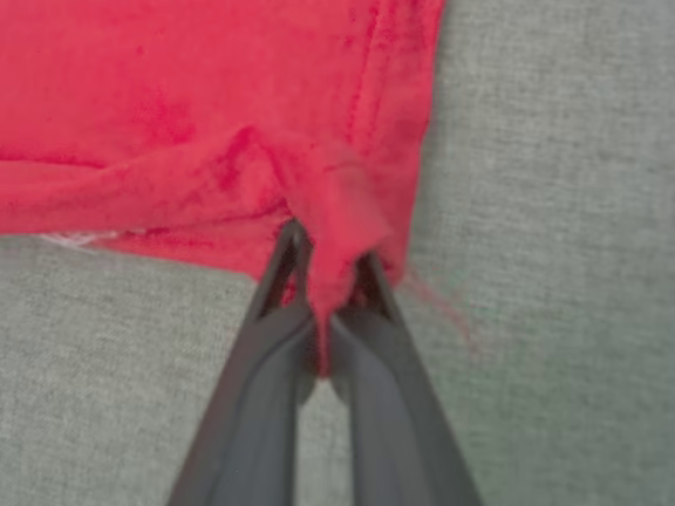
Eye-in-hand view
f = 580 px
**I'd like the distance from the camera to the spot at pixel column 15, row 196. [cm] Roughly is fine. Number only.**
15

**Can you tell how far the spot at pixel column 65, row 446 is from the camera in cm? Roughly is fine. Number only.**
15

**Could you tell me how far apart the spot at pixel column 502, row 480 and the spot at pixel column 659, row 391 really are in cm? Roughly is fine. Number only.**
4

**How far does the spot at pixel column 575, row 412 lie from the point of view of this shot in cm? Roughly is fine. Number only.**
13

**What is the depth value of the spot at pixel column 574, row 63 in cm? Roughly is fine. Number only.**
14

